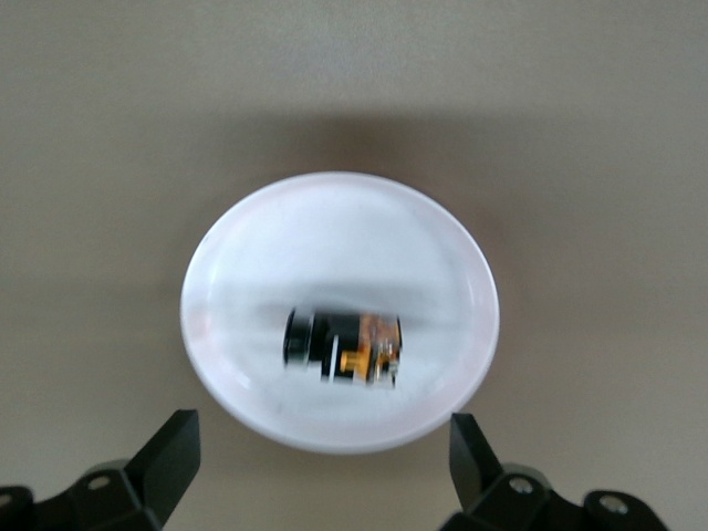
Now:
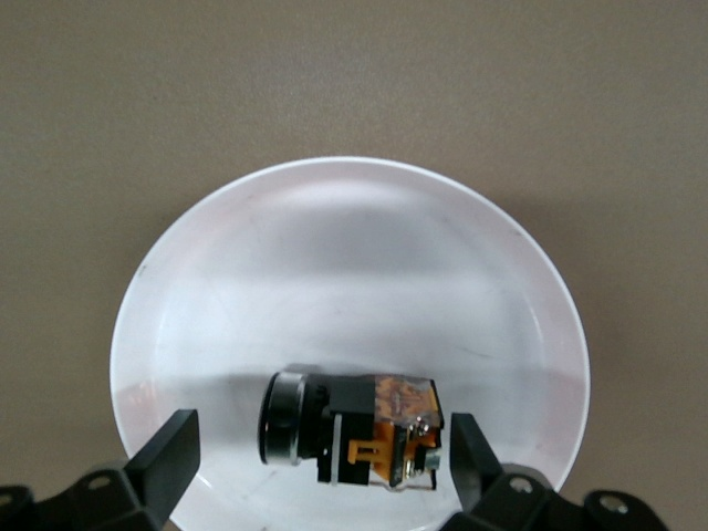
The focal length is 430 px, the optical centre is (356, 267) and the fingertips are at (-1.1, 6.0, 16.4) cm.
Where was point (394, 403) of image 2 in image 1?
[371, 332]
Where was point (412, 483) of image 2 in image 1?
[380, 385]
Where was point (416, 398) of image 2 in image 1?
[386, 329]
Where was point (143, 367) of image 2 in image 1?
[202, 302]
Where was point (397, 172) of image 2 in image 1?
[383, 185]
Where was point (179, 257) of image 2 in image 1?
[227, 231]
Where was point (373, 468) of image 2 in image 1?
[355, 374]
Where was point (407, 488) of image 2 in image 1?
[377, 388]
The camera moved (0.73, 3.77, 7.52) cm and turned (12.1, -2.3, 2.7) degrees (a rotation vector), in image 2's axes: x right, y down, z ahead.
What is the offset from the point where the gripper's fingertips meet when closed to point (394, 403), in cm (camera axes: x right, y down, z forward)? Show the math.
Same point in image 1: (371, 332)
Lens distortion: small
Corrected for the turn = (371, 332) rotated by (-12.1, 2.3, -2.7) degrees = (395, 428)
Parallax in y = 428 - 403 = 25 px
Pixels from centre = 428 - 267 = 161 px
Depth = (focal length × move down - pixels from centre × move ahead) / parallax = (430 × 3.77 - 161 × 7.52) / 25 = (1621.1 - 1210.72) / 25 = 410.38 / 25 = 16.4 cm
Right of the camera = (x - centre x) × depth / focal length = (394 - 356) × 16.4 / 430 = 1.4 cm
Down from the camera = (y - centre y) × depth / focal length = (403 - 267) × 16.4 / 430 = 5.2 cm
From the fingertips = (right, down, depth) - fingertips = (1.4, 5.2, 16.4) - (-1.1, 6.0, 16.4) = (2.5, -0.8, 0.0) cm
Would the fingertips close on that exact spot? maybe
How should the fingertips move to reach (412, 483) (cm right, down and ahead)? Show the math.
Same point in image 1: (380, 385)
Lens distortion: small
Corrected for the turn = (380, 385) rotated by (-12.1, 2.3, -2.7) degrees = (409, 489)
Parallax in y = 489 - 483 = 6 px, too small to triangulate
Estimated depth ≈ 18.2 cm
Right of the camera ≈ 2.4 cm
Down from the camera ≈ 9.3 cm
From the fingertips = (right, down, depth) - fingertips = (2.4, 9.3, 18.2) - (-1.1, 6.0, 16.4) = (3.5, 3.3, 1.8) cm
Would the fingertips close on that exact spot? no
